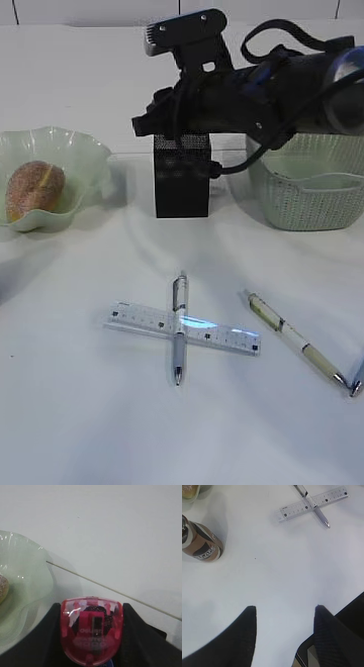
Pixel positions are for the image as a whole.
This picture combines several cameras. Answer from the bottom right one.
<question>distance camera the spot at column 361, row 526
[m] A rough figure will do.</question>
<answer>The camera is 0.40 m from the spot at column 361, row 526.</answer>
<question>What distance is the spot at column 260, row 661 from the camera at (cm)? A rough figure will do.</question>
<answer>Maybe 37 cm.</answer>
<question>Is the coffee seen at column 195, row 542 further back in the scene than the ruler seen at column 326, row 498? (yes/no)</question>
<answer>No</answer>
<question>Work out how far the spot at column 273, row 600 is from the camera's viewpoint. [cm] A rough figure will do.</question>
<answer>Its depth is about 38 cm.</answer>
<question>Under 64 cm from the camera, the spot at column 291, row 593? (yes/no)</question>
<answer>Yes</answer>
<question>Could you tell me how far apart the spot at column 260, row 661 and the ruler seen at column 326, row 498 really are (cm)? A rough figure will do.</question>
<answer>The distance is about 37 cm.</answer>
